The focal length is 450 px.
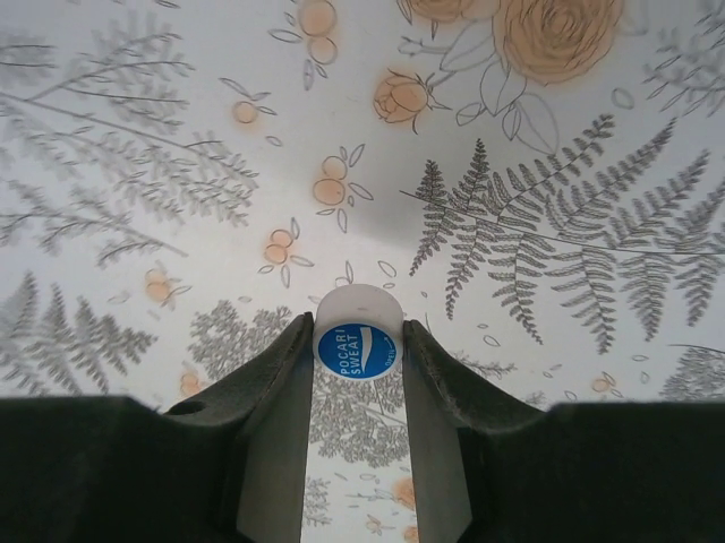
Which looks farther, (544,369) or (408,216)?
(544,369)

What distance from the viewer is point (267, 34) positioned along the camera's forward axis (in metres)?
0.154

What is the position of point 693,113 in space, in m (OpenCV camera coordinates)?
(0.115, -0.055, 0.155)

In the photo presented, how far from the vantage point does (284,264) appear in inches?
7.64

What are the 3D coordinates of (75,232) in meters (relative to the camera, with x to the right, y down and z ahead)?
(-0.128, -0.017, 0.195)

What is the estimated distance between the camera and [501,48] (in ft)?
0.494

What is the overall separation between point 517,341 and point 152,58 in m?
0.188

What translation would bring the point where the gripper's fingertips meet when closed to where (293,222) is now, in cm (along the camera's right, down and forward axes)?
(-2.8, -3.9, 3.6)

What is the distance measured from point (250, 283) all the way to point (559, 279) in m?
0.134

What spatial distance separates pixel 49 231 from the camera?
196 mm

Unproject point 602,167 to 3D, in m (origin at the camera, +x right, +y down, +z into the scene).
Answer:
(0.089, -0.038, 0.165)

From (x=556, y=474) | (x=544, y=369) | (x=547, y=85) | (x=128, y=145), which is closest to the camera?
(x=556, y=474)

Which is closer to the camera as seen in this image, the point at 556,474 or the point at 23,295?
the point at 556,474

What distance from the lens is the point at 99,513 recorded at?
35mm

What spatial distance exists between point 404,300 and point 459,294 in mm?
24

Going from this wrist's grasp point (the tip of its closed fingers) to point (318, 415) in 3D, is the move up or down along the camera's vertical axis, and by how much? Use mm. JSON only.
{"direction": "down", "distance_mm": 57}

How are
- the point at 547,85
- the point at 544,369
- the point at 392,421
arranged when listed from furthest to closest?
the point at 392,421, the point at 544,369, the point at 547,85

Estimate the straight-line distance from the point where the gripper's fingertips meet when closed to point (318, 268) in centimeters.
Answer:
5.2

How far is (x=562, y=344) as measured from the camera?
0.202m

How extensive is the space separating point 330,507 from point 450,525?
21.9 centimetres

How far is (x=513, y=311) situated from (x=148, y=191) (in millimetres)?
164

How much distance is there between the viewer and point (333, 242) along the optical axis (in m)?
0.188

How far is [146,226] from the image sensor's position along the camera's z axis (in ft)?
0.628

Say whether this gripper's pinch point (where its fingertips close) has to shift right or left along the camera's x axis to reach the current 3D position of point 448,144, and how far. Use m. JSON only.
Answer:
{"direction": "right", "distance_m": 0.033}

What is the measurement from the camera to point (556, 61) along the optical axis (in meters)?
0.151

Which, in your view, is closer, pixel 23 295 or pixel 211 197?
pixel 211 197

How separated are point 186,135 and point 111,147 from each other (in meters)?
0.033
